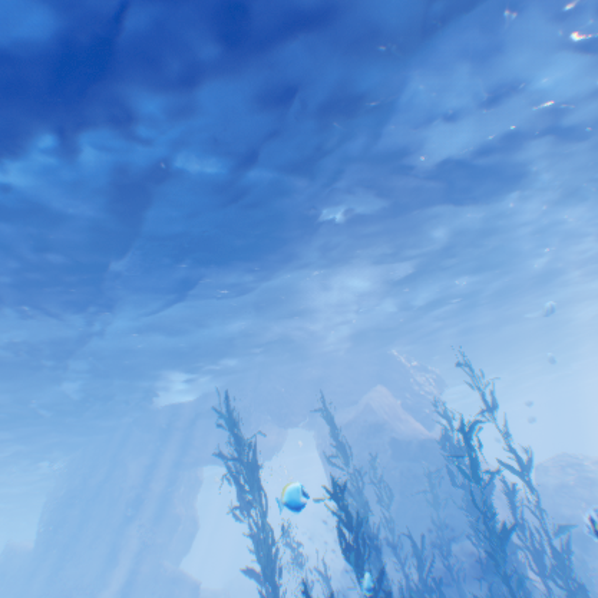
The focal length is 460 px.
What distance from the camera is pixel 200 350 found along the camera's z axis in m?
19.3

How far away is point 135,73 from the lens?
7.85 metres

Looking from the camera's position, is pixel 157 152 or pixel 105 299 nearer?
pixel 157 152

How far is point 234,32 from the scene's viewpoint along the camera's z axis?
7.66m

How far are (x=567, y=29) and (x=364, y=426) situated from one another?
16209 millimetres

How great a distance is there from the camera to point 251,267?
14.4 metres

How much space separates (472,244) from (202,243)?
32.3 feet

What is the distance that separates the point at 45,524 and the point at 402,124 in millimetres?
29970

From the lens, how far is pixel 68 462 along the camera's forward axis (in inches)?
1112

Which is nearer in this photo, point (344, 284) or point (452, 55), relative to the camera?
point (452, 55)

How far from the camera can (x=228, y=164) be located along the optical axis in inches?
404

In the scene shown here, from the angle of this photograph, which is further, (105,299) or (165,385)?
(165,385)

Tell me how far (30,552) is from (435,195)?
31.9 m

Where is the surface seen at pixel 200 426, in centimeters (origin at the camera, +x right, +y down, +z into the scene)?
(-579, 744, 2658)

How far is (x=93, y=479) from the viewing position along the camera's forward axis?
27.0 metres

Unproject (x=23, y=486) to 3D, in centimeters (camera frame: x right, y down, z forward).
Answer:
(-2100, 1431, 3436)

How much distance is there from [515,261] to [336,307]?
7.63 meters

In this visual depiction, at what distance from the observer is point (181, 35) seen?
748 cm

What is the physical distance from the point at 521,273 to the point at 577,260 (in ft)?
8.68

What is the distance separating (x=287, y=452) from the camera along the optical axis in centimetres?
5089

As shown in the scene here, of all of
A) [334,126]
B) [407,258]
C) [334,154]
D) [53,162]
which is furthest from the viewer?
[407,258]

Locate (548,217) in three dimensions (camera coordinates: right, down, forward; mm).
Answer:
(8737, -2869, 16332)

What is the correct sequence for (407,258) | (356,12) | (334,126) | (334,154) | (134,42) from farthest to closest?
(407,258), (334,154), (334,126), (356,12), (134,42)
